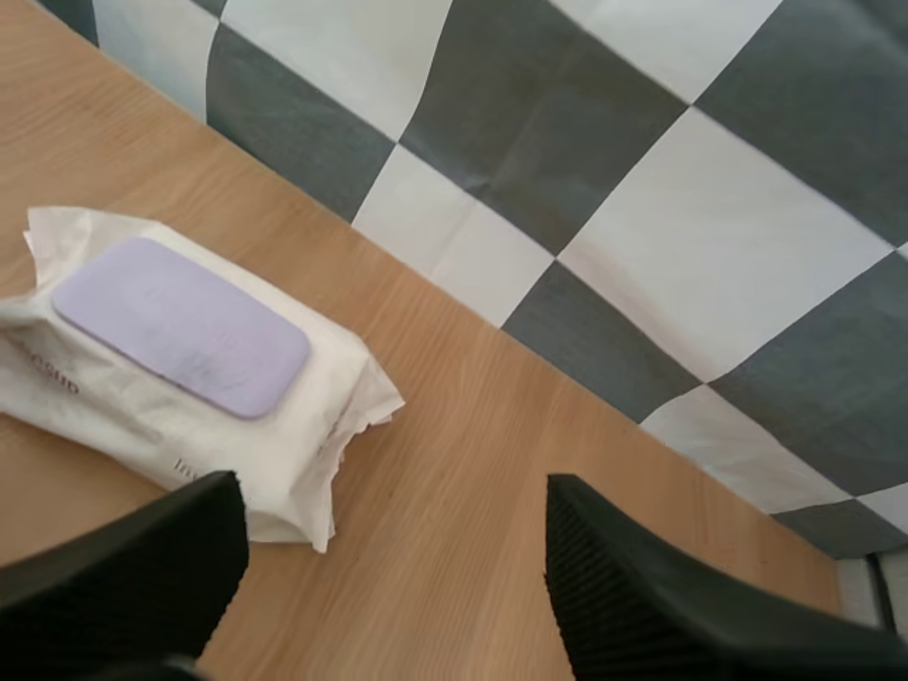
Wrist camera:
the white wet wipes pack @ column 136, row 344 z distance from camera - 25.0 centimeters
